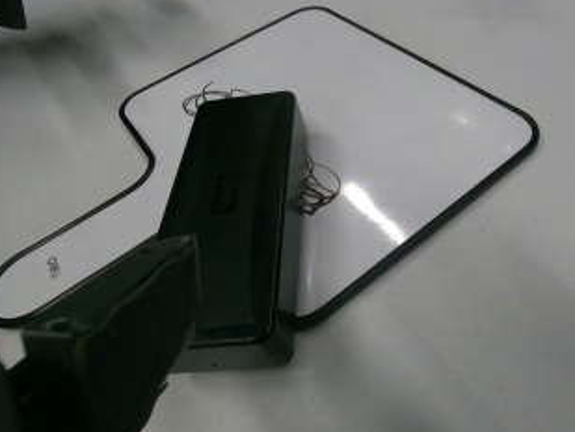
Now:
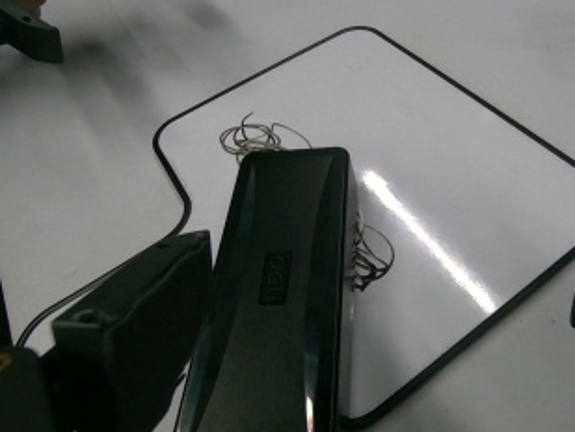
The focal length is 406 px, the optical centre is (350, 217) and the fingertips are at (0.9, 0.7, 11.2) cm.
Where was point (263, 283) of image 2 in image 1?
[215, 198]
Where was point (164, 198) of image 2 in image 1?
[130, 157]
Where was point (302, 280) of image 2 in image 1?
[250, 193]
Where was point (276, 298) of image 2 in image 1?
[226, 209]
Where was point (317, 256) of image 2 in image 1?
[263, 173]
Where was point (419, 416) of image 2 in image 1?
[360, 314]
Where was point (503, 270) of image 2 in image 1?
[437, 189]
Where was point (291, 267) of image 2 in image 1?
[241, 185]
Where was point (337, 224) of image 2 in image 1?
[283, 150]
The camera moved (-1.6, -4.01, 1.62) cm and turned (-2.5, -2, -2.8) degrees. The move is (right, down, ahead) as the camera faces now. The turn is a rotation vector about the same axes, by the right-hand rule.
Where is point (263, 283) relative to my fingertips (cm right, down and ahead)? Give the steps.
Same point in image 1: (215, 198)
Lens distortion: small
Without the rotation = (215, 198) rotated by (2.5, 2, 2.8) degrees = (232, 174)
Parallax in y = 174 − 283 = -109 px
Pixels from centre = 174 − 217 = -43 px
Depth = (focal length × move down − pixels from centre × move ahead) / parallax = (406 × (-4.01) − (-43) × 1.62) / (-109) = (-1628.06 − (-69.66)) / (-109) = -1558.4 / (-109) = 14.3 cm
Right of the camera = (x − centre x) × depth / focal length = (263 − 350) × 14.3 / 406 = -3.1 cm
Down from the camera = (y − centre y) × depth / focal length = (283 − 217) × 14.3 / 406 = 2.3 cm
Offset = (right, down, depth) − fingertips = (-3.1, 2.3, 14.3) − (0.9, 0.7, 11.2) = (-4.0, 1.6, 3.1) cm
Between the fingers? no
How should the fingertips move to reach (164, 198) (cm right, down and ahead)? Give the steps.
Same point in image 1: (130, 157)
Lens distortion: small
Without the rotation = (130, 157) rotated by (2.5, 2, 2.8) degrees = (150, 130)
Parallax in y = 130 − 198 = -68 px
Pixels from centre = 130 − 217 = -87 px
Depth = (focal length × move down − pixels from centre × move ahead) / parallax = (406 × (-4.01) − (-87) × 1.62) / (-68) = (-1628.06 − (-140.94)) / (-68) = -1487.12 / (-68) = 21.9 cm
Right of the camera = (x − centre x) × depth / focal length = (164 − 350) × 21.9 / 406 = -10.0 cm
Down from the camera = (y − centre y) × depth / focal length = (198 − 217) × 21.9 / 406 = -1.0 cm
Offset = (right, down, depth) − fingertips = (-10.0, -1.0, 21.9) − (0.9, 0.7, 11.2) = (-10.9, -1.7, 10.7) cm
Between the fingers? no
